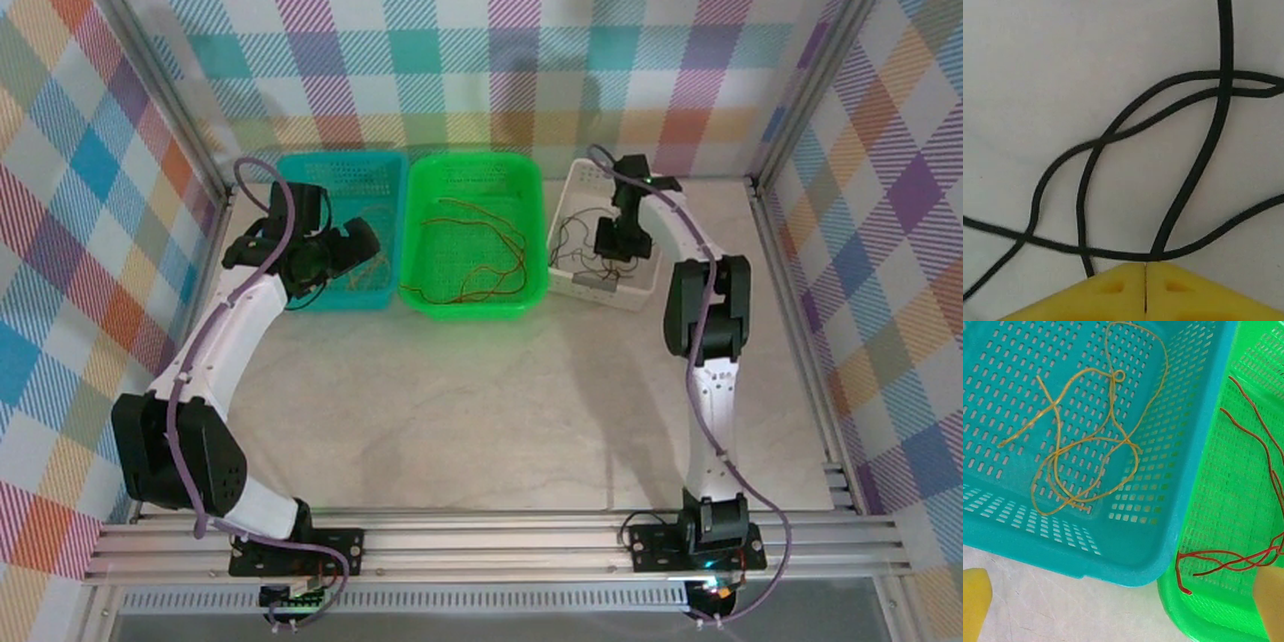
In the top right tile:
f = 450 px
What's the z-distance of the spot at pixel 984,71 from the camera? [centimetres] Round it.
Answer:
approximately 10 cm
Camera-to-spot at pixel 1222,262 range? [centimetres] Round it.
Answer:
approximately 11 cm
Next, the distance between the spot at pixel 1203,3 and the spot at pixel 997,140. [centimetres] Round it.
Answer:
approximately 6 cm
Check whether the distance from the camera to the spot at pixel 1203,3 exceeds 20 cm. True or false?
Answer:
false
How much further away from here is the spot at pixel 1115,225 than the spot at pixel 1191,310? [centimetres] Round it.
Answer:
approximately 3 cm
